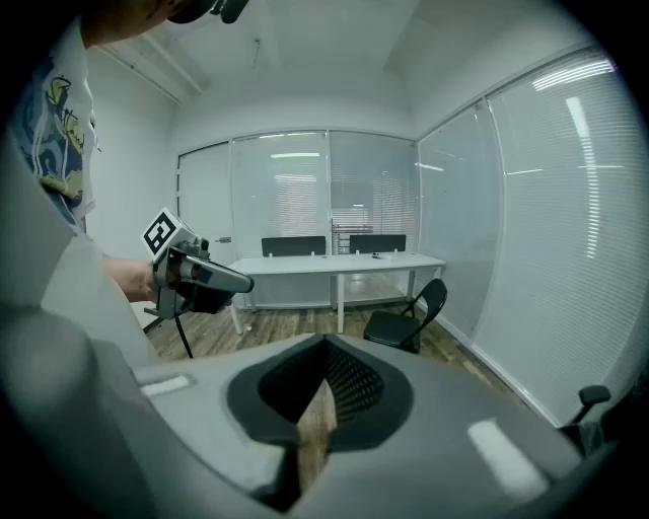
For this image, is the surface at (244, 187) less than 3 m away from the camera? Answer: yep
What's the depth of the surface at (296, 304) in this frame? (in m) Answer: 2.08 m
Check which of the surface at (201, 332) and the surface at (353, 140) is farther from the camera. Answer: the surface at (353, 140)
